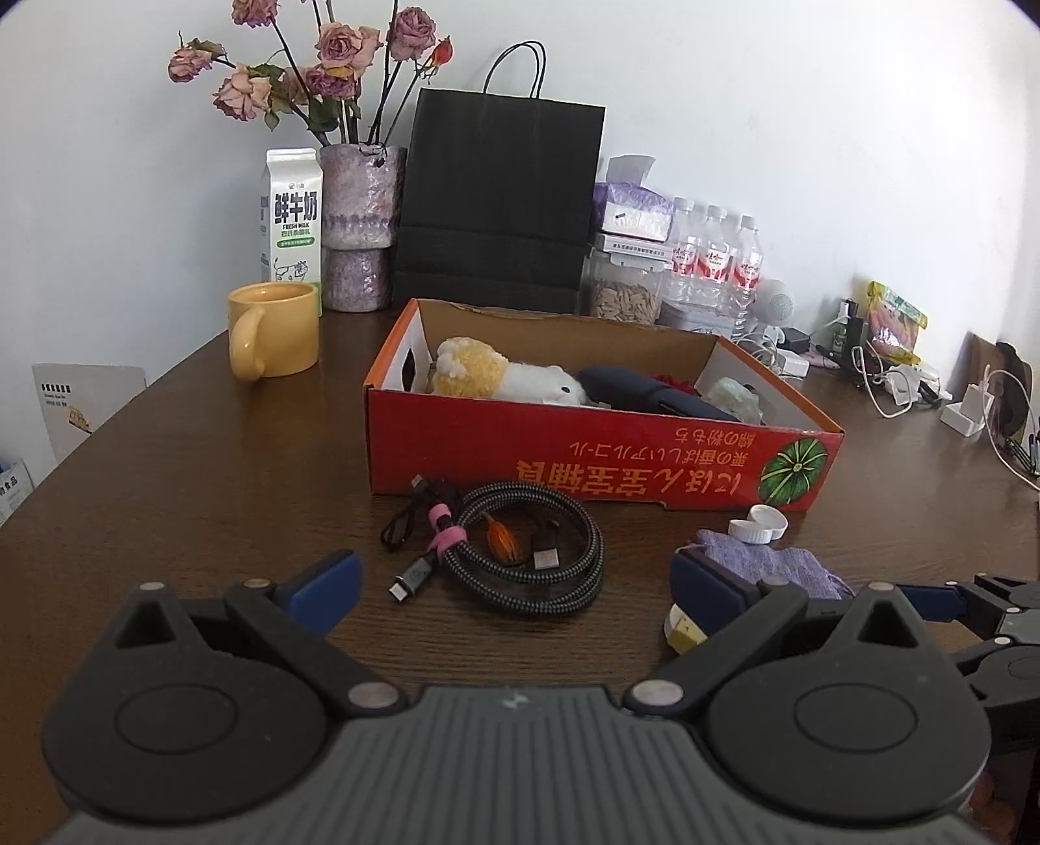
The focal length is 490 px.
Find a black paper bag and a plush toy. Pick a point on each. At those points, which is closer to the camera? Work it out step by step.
Black paper bag: pixel (496, 209), depth ≈ 59.8 cm
Plush toy: pixel (471, 368), depth ≈ 35.3 cm
Compare the depths: 35.3 < 59.8
Closer: plush toy
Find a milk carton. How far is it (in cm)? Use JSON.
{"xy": [290, 192], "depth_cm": 51.0}
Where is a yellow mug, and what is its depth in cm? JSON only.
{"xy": [272, 318], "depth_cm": 39.8}
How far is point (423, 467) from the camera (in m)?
0.28
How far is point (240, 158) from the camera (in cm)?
61.2
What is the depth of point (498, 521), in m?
0.29
